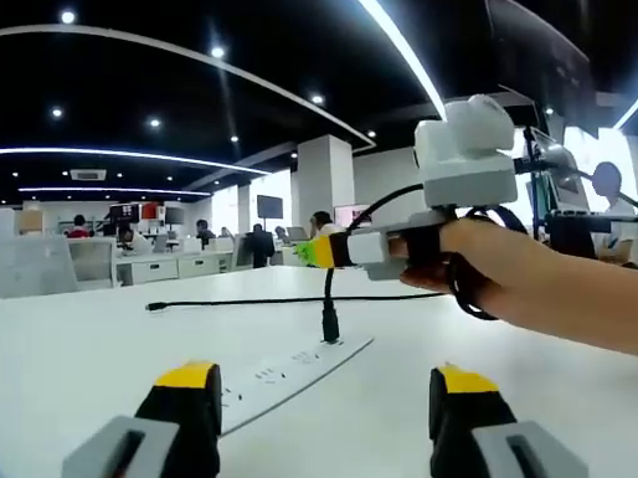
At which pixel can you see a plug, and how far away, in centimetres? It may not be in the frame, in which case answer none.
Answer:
(330, 328), 24.6 cm
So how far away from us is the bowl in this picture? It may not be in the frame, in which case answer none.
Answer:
none
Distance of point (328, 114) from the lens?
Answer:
Maybe 355.3 cm.
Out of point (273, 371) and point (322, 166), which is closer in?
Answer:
Point (273, 371) is closer to the camera.
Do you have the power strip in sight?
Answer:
Yes
